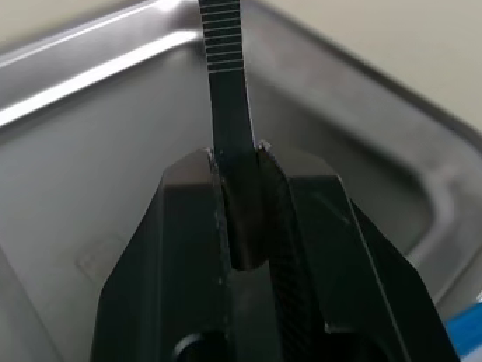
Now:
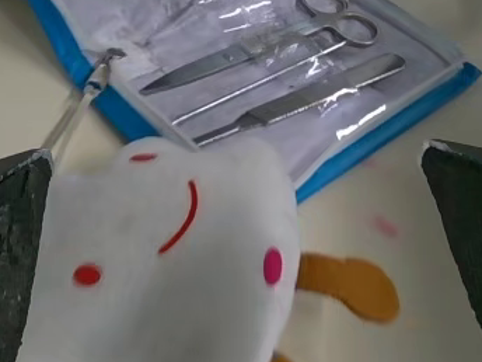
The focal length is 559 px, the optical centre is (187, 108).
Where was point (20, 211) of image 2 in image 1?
on the gripper
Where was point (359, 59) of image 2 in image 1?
out of view
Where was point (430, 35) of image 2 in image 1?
out of view
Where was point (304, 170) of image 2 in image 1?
out of view
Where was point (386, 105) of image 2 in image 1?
out of view
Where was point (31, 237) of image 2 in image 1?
on the gripper
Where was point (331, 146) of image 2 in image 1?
out of view
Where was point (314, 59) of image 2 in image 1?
out of view
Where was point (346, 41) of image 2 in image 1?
out of view
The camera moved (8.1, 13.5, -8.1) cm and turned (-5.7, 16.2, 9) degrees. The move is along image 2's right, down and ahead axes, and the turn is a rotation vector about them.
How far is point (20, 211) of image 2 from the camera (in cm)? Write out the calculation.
Same point in image 1: it moves with the camera, so can't triangulate
Depth ~ 8.6 cm
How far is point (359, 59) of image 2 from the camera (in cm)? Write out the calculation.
Same point in image 1: out of view, so can't triangulate
Depth ~ 23.6 cm
